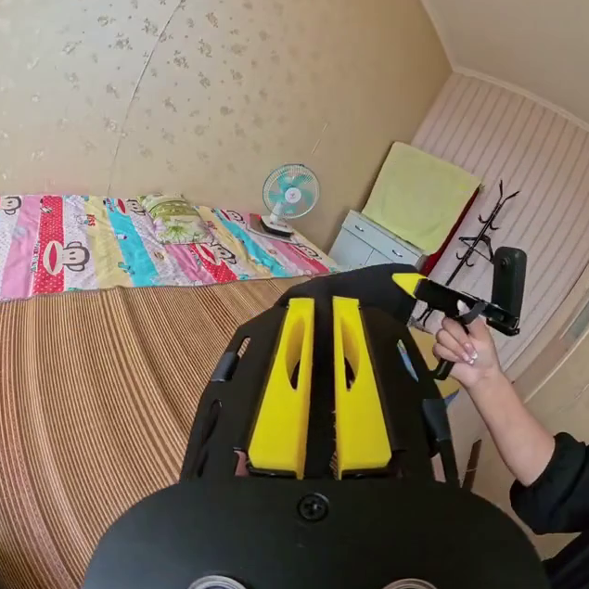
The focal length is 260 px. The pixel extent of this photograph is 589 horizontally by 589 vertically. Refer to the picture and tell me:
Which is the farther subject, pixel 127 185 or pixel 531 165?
pixel 531 165

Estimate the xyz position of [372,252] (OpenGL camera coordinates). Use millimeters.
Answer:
(805, 440, -2646)

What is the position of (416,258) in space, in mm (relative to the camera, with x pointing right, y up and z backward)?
(1178, 363, -2380)

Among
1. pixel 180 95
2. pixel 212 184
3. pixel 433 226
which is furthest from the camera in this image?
pixel 433 226

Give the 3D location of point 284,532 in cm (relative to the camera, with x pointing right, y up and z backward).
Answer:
(-0.4, -4.8, -4.0)

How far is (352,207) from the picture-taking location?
9.404 ft

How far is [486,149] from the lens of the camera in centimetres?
214.5

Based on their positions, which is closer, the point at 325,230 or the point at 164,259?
the point at 164,259

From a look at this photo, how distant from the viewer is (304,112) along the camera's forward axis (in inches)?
69.11

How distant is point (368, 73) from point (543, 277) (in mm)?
2640

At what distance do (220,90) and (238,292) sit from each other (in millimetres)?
1260

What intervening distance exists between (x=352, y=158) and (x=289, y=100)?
958mm

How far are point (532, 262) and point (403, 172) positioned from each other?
1.706m

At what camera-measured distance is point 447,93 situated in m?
2.314

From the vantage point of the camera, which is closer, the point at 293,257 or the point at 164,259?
the point at 164,259

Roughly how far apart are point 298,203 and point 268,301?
3.348 feet

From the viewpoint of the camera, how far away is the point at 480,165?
2216 mm

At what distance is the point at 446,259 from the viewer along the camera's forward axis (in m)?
2.546

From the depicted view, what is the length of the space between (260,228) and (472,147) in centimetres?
253.8

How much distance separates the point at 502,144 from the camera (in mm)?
2018

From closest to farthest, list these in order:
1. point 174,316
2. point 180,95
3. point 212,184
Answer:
point 174,316
point 180,95
point 212,184

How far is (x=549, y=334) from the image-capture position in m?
1.897

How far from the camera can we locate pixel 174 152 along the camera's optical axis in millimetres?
1375
